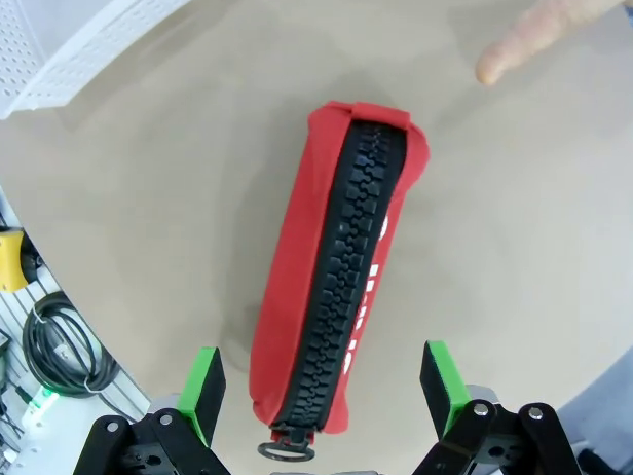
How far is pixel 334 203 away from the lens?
164 millimetres

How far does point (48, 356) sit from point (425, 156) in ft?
1.683

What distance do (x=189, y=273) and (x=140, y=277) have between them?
4.2 centimetres

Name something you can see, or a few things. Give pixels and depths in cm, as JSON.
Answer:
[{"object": "black zipper", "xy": [337, 260], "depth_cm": 16.5}]

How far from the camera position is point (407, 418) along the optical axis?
12.02 inches

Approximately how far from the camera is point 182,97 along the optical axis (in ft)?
0.787

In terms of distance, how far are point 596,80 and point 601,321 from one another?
0.769 feet

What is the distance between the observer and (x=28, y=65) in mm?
202

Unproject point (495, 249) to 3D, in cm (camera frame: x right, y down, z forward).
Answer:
(14.2, 0.9, 27.2)

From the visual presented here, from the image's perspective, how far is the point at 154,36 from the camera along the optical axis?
0.228 meters

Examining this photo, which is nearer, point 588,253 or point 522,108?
point 522,108

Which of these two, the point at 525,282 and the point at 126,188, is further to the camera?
the point at 525,282

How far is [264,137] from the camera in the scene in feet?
0.816

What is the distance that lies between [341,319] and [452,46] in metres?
0.210

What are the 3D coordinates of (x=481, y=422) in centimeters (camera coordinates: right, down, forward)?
(4.5, 5.0, 8.6)

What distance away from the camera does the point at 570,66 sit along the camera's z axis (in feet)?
0.788

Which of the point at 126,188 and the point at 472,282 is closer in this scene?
the point at 126,188

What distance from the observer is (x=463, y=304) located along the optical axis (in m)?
0.282
